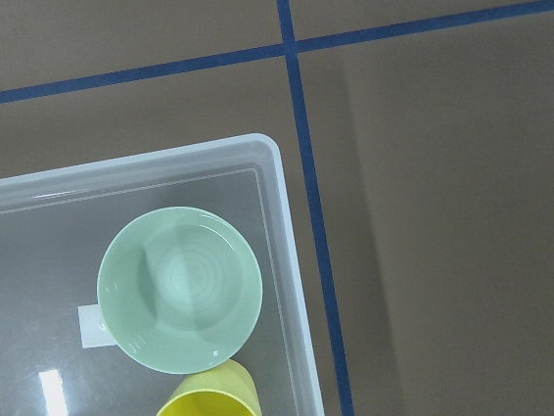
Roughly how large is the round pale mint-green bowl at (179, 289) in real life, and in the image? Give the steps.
Actual size ≈ 12.3 cm
Edge pixels: (180, 207), (180, 374)
Size in the image = 374 - 207 = 167 px
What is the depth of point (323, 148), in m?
0.37
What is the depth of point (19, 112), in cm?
38.3
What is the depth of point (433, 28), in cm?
36.9
